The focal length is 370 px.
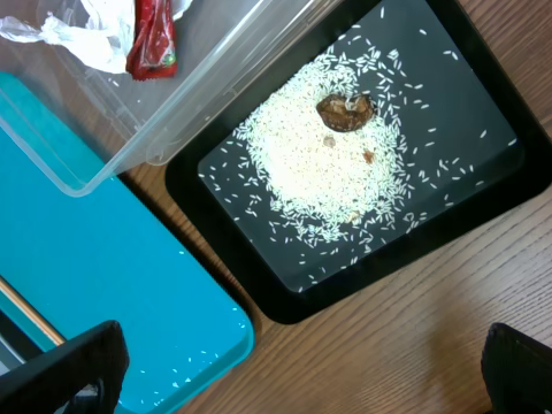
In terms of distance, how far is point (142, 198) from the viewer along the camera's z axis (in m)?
0.41

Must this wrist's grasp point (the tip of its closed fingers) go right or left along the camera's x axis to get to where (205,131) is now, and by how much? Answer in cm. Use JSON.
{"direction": "left", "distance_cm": 7.1}

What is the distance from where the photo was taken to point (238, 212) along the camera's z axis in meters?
0.37

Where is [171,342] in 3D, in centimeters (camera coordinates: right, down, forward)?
(-12.5, 16.4, 46.2)

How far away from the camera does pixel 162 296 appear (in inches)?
17.46

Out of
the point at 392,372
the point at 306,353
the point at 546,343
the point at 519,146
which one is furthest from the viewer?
the point at 306,353

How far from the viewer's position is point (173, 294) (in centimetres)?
43.7

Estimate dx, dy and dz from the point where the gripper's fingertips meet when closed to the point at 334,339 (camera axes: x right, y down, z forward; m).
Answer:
(0.054, 0.104, 0.292)

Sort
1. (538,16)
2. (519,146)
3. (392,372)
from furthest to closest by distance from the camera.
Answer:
(392,372) > (519,146) > (538,16)

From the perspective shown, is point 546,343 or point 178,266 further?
point 178,266

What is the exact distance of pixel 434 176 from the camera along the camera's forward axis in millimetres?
299

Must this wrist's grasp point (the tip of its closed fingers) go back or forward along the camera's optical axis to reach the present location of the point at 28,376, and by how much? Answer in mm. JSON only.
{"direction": "back", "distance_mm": 27}

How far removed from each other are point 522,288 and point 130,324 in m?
0.43

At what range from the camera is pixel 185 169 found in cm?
37.1

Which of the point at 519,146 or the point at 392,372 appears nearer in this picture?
the point at 519,146

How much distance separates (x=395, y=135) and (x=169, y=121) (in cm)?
17.6

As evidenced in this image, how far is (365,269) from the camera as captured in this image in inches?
13.41

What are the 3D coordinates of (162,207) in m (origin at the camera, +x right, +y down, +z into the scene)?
(-0.119, 0.000, 0.405)

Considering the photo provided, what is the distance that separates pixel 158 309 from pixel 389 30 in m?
0.38

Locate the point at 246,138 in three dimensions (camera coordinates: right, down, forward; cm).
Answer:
(-2.6, -6.3, 34.3)

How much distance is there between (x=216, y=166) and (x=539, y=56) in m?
0.28

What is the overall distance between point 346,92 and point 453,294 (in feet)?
0.67

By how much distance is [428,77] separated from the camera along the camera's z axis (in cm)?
27.7

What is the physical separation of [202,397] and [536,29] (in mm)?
515

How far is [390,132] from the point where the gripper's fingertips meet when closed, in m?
0.24

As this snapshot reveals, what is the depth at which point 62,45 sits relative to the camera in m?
0.34

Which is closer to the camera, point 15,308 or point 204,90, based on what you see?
point 204,90
